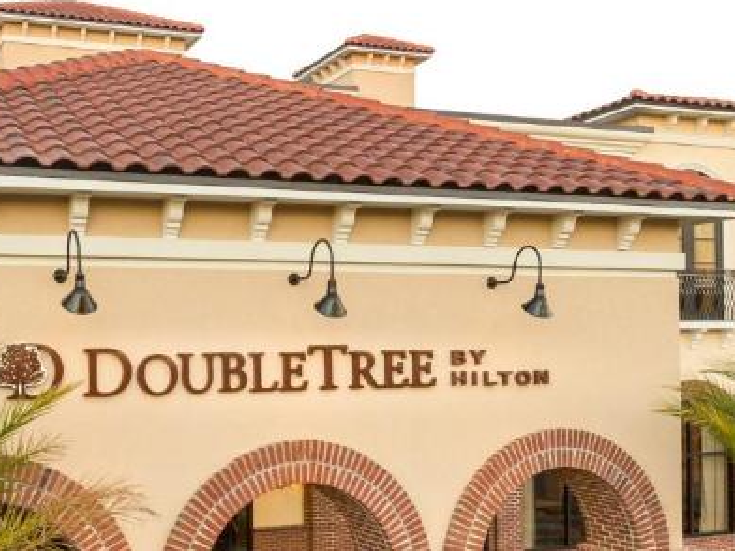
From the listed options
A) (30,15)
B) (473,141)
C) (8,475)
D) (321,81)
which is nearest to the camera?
(8,475)

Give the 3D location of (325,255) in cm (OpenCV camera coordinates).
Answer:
(-46, -18, 906)

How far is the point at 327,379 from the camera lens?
895 centimetres

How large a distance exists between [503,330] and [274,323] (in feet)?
8.56

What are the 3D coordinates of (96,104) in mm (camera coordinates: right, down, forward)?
(-2868, -1791, 9489)

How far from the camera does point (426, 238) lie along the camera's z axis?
31.4ft

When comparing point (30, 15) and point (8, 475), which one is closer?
point (8, 475)

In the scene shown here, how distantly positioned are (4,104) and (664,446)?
26.4 ft

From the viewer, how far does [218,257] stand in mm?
8544

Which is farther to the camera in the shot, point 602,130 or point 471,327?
point 602,130

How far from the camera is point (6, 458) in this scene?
6.64 meters

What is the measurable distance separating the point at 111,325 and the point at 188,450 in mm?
1373

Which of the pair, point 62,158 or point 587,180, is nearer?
point 62,158

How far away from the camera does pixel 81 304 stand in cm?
740

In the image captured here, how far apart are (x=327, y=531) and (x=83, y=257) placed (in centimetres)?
1090

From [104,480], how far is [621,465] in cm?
576

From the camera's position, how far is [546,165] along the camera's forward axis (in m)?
10.5

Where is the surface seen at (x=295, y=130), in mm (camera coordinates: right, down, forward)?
(-819, -1501, 9864)

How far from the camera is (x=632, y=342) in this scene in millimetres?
10750

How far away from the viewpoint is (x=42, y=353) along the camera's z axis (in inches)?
302

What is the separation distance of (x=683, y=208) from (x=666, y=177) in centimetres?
58

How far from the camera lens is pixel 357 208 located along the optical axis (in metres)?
9.07

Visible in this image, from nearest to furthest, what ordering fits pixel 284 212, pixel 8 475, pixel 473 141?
pixel 8 475 → pixel 284 212 → pixel 473 141
